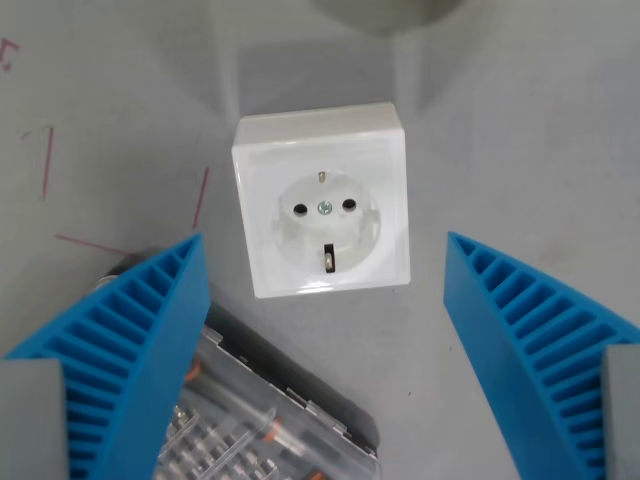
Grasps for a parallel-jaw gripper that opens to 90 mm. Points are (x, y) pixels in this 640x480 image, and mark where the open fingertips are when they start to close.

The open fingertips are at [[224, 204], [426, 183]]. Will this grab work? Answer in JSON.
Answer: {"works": true}

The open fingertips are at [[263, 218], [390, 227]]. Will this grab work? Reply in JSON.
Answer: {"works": false, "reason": "too_narrow"}

